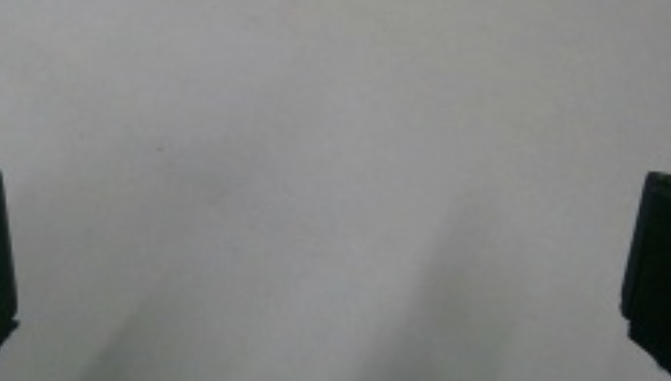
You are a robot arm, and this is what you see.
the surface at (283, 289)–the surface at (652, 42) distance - 15.0 centimetres.
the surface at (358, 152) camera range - 15.7 centimetres.
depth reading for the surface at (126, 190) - 13.6 centimetres.
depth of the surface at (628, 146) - 18.0 centimetres.
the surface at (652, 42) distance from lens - 20.8 centimetres.
